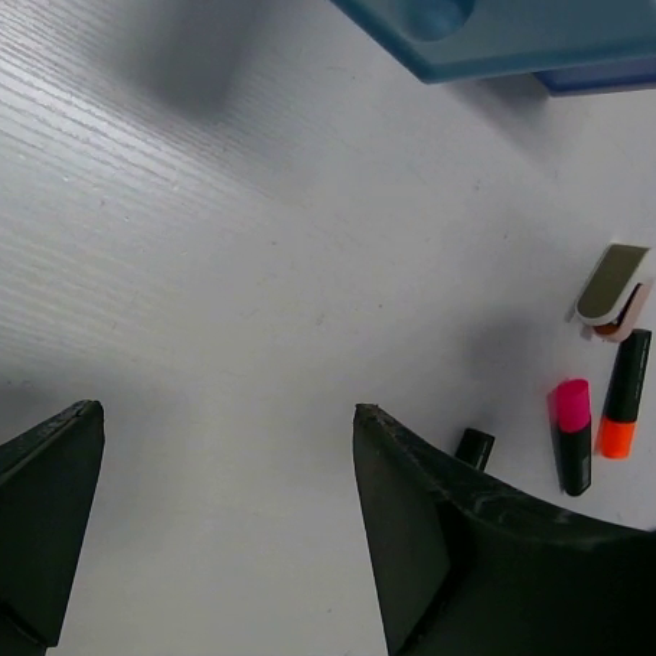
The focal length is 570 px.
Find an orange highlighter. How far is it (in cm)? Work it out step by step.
Location: (623, 400)
Opposite edges: (611, 457), (637, 328)
Size in pixels = sqrt((637 - 611)^2 + (457 - 328)^2) = 132 px
True size ≈ 10.6 cm
Distance = focal length * true size / size in pixels = 570 * 10.6 / 132 = 45.8 cm
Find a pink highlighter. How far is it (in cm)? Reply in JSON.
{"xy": [571, 395], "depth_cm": 40.3}
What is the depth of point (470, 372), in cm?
35.8
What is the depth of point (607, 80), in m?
0.29
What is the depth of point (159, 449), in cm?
26.5
